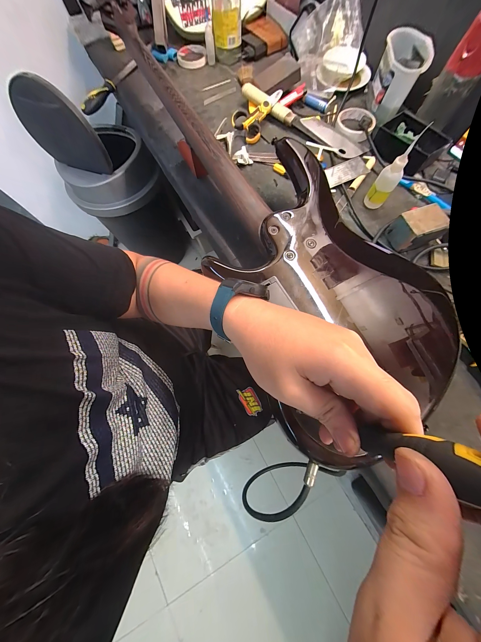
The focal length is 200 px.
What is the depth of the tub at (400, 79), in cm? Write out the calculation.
Edges: (413, 27), (379, 126)
True span ≈ 23.8 cm
Span in pixels = sqrt((413 - 379)^2 + (126 - 27)^2) = 105 px
Distance = focal length * true span / span in pixels = 200 * 23.8 / 105 = 45.3 cm
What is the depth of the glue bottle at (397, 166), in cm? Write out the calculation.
Edges: (432, 121), (367, 208)
True span ≈ 19.8 cm
Span in pixels = sqrt((432 - 367)^2 + (208 - 121)^2) = 109 px
Distance = focal length * true span / span in pixels = 200 * 19.8 / 109 = 36.3 cm
